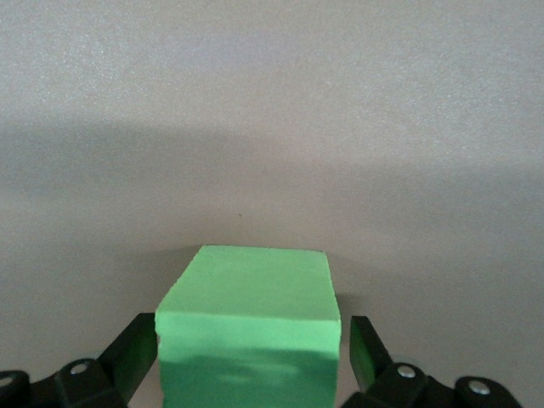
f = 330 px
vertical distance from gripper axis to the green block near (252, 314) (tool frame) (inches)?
1.3in up
